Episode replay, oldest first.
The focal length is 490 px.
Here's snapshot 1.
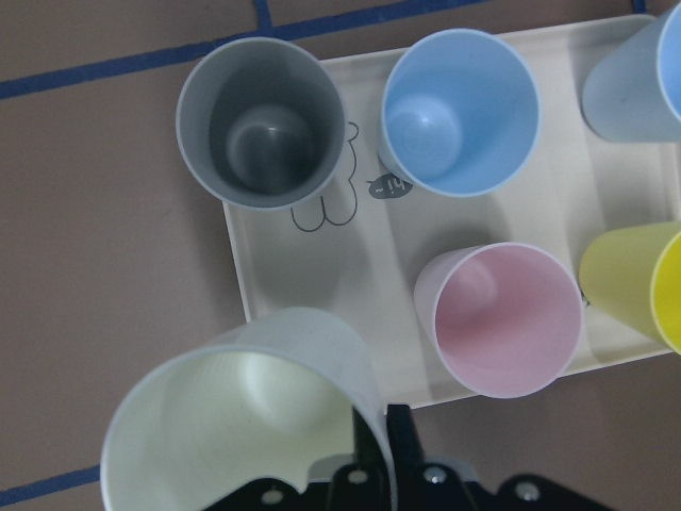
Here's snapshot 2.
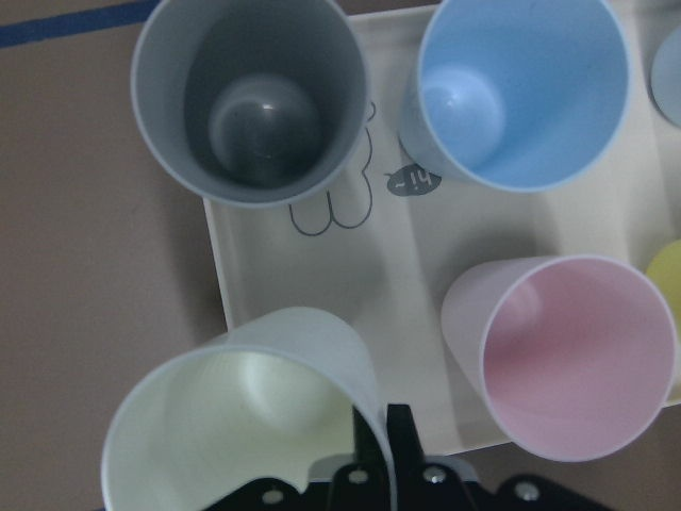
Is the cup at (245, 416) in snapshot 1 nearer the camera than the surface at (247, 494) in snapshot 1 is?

No

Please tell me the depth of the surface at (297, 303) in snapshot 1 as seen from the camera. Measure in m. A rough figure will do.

Around 0.31m

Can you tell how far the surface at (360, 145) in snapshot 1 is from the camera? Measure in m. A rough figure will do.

Around 0.30m

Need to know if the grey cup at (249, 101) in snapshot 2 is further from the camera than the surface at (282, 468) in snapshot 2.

Yes

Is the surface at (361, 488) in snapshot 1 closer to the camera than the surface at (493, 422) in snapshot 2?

Yes

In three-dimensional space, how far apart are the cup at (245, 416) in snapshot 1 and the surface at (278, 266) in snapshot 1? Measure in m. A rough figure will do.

Around 0.12m

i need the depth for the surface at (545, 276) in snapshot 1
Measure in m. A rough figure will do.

Around 0.25m

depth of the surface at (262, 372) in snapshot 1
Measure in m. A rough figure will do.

Around 0.22m

